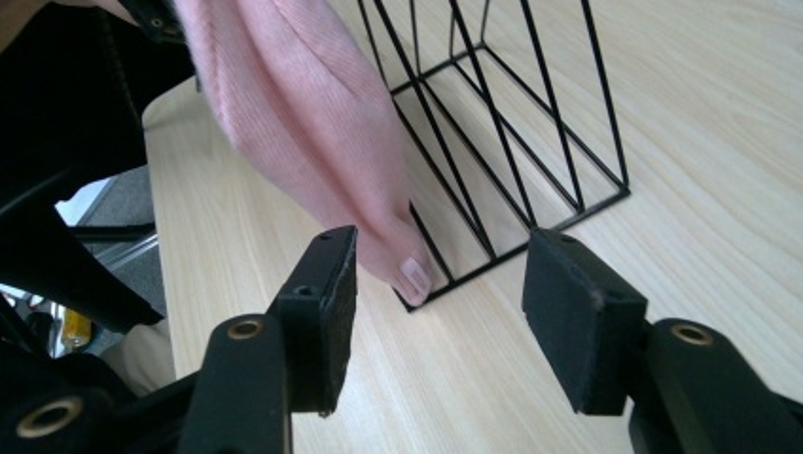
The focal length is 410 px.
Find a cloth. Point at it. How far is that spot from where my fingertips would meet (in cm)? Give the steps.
Where the fingertips would meet: at (433, 250), depth ≈ 11.2 cm
Cloth: at (303, 122), depth ≈ 16.6 cm
Forward = object depth - fingertip depth = 16.6 - 11.2 = 5.4 cm
Right of the fingertips ≈ -4.8 cm
Down from the fingertips ≈ -4.9 cm
Total distance = sqrt(forward^2 + right^2 + down^2) = sqrt(5.4^2 + (-4.8)^2 + (-4.9)^2) = 8.7 cm
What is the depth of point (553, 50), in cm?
33.9
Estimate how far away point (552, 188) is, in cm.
28.0
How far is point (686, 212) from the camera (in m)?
0.25
